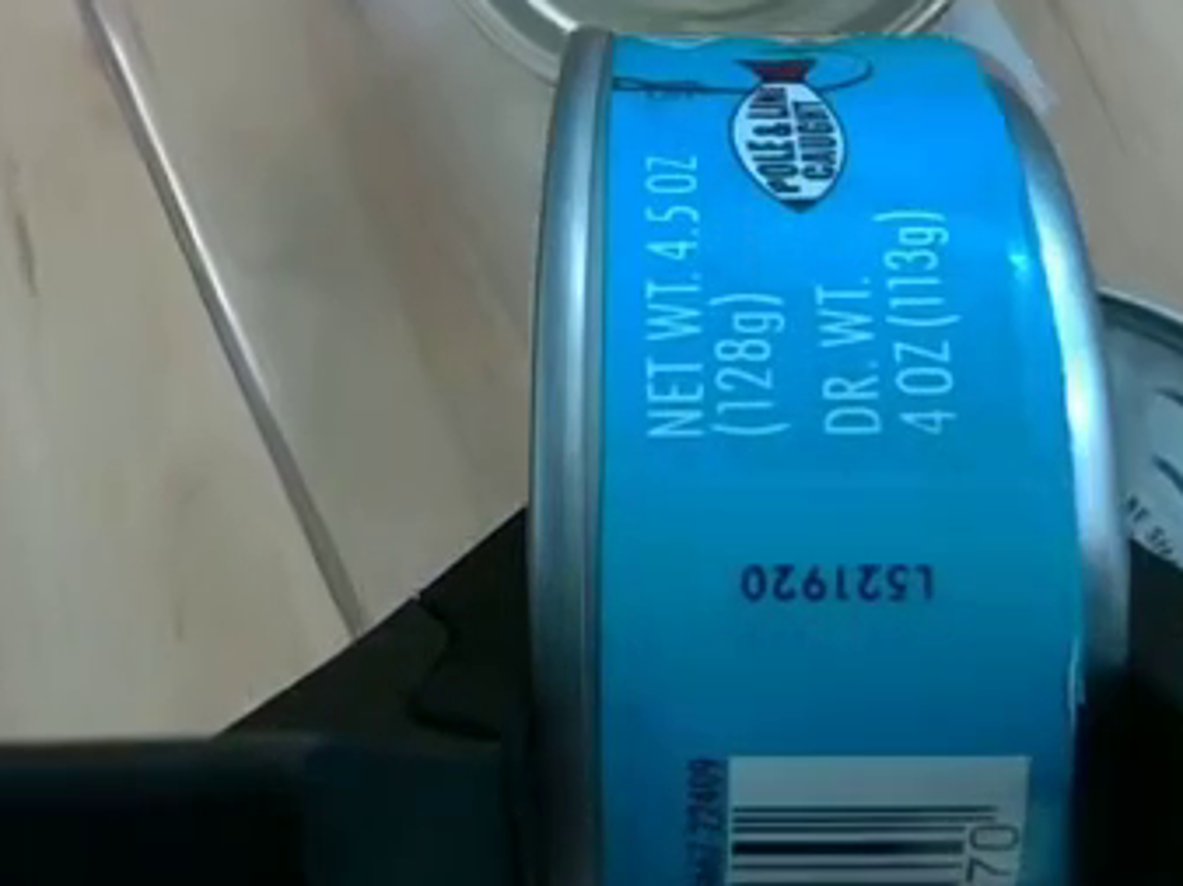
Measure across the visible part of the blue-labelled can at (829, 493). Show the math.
True span: about 3.2 cm
Endpoints: (533, 493), (1118, 493)
Span in the image = 1118 - 533 = 585 px
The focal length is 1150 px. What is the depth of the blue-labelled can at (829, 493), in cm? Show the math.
Distance from the camera = focal length * true span / span in the image = 1150 * 3.2 / 585 = 6.3 cm
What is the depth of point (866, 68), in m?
0.079
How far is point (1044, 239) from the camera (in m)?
0.069
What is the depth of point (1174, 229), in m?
0.182
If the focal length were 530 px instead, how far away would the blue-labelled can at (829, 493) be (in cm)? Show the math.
Distance from the camera = focal length * true span / span in the image = 530 * 3.2 / 585 = 2.9 cm
